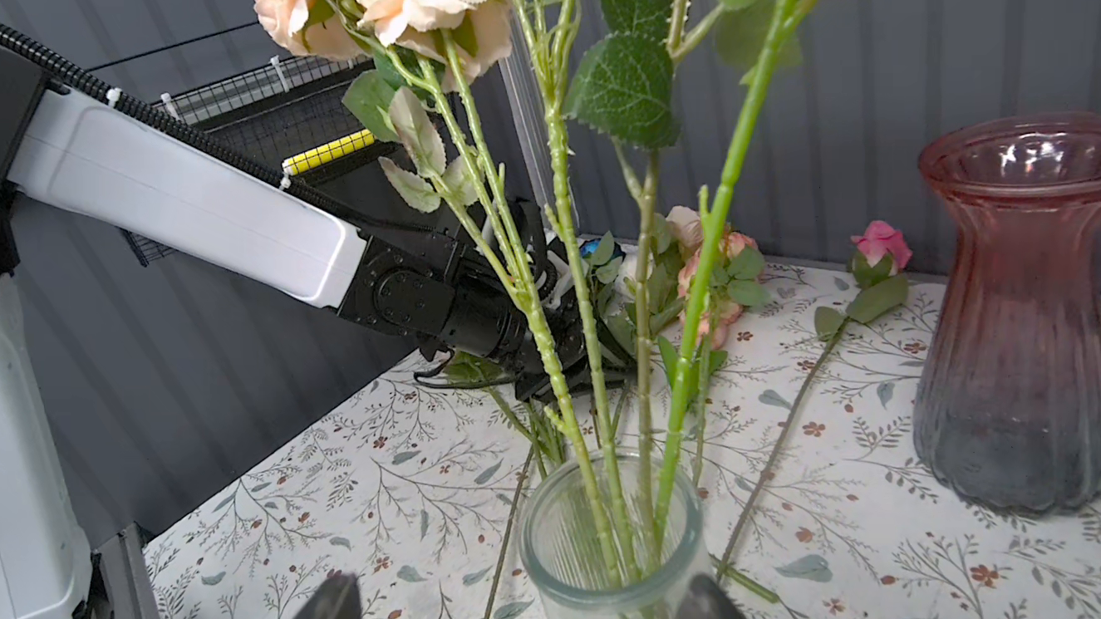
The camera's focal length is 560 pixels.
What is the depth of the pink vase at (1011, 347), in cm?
31.6
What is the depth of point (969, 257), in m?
0.32
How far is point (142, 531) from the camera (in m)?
0.65
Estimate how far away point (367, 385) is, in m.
0.74
